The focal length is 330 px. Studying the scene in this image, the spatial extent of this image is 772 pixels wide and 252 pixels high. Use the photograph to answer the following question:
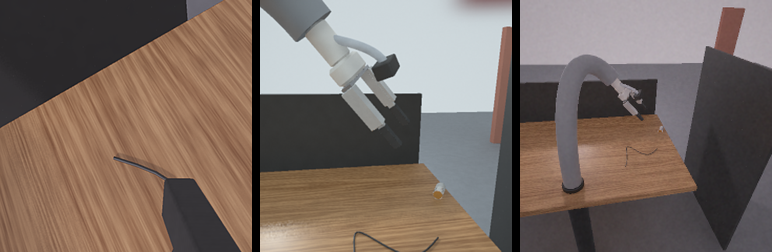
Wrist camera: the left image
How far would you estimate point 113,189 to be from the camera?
1.104 feet

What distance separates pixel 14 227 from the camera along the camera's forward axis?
34.5 cm

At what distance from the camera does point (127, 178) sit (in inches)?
13.28

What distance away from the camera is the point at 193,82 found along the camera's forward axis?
358 mm

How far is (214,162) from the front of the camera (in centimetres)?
32.5

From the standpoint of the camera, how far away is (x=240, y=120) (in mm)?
334

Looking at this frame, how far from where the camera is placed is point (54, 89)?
89.2 centimetres

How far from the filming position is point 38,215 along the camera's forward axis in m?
0.344

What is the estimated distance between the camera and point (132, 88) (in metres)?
0.371
